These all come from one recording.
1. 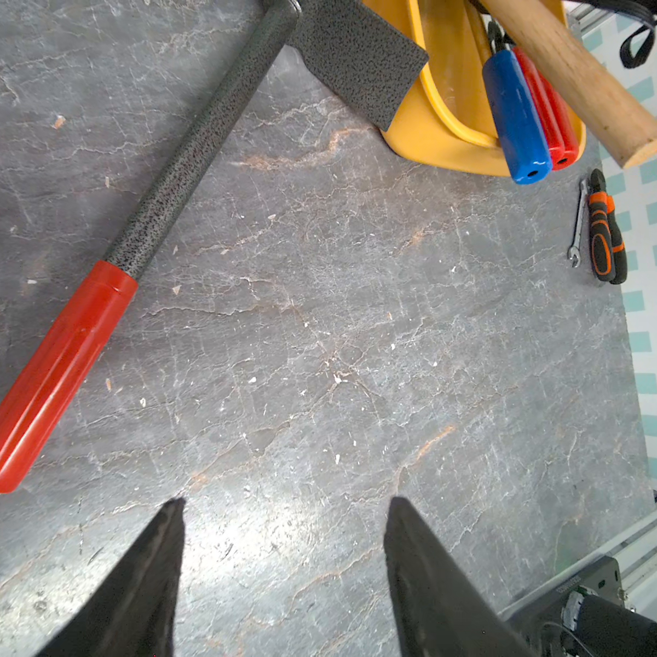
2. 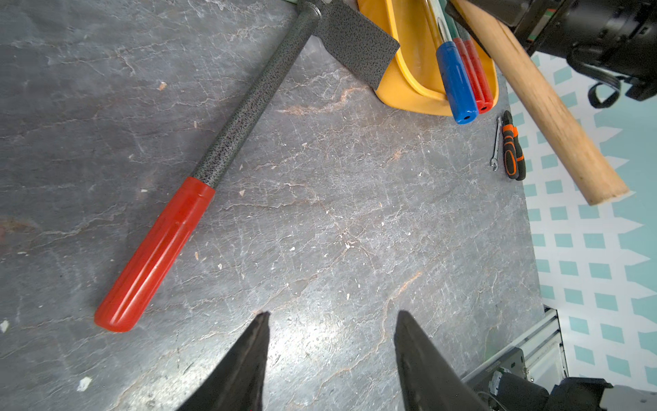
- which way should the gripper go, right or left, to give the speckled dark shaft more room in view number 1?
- right
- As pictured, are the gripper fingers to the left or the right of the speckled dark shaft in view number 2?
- right
